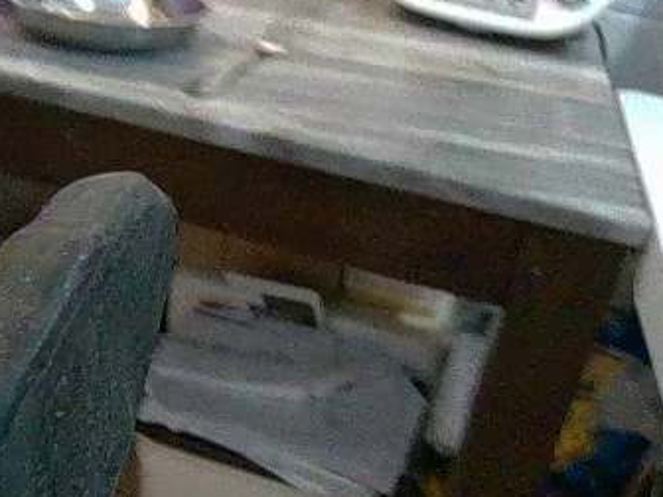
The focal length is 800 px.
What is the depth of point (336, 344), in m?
1.00
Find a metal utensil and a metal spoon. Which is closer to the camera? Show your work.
Metal utensil: pixel (68, 18), depth ≈ 53.2 cm
Metal spoon: pixel (269, 48), depth ≈ 62.6 cm
Comparison: 53.2 < 62.6
Closer to the camera: metal utensil
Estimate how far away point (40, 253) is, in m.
0.07
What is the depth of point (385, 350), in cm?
101.0
